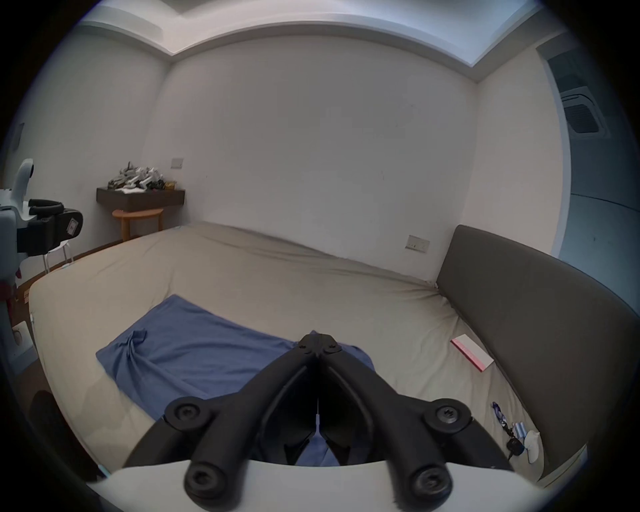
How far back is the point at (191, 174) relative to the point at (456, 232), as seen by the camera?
20.3 cm, approximately.

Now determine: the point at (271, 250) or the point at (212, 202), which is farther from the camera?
The point at (212, 202) is further.

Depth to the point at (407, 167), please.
Close to 112.4 cm.

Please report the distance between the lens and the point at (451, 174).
Approximately 107.6 cm.

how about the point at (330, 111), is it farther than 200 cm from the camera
no

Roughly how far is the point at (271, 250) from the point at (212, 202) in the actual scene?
Close to 76.3 cm.

